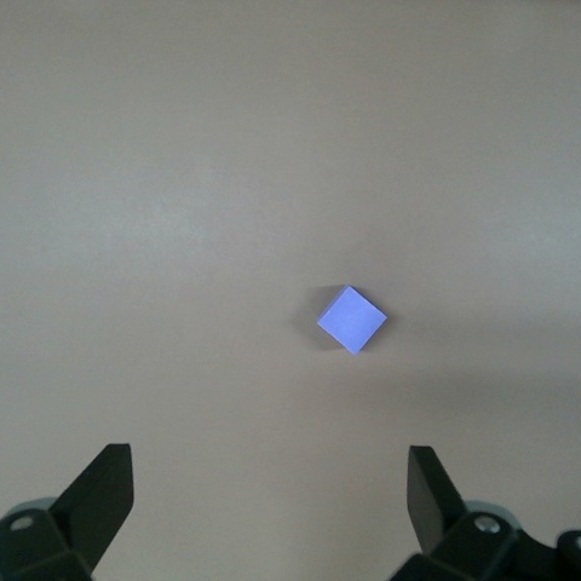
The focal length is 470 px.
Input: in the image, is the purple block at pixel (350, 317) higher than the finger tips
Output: yes
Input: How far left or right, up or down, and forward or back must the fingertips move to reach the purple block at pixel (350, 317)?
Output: 7.1 cm right, 0.1 cm up, 40.0 cm forward
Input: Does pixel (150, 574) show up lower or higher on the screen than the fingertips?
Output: lower
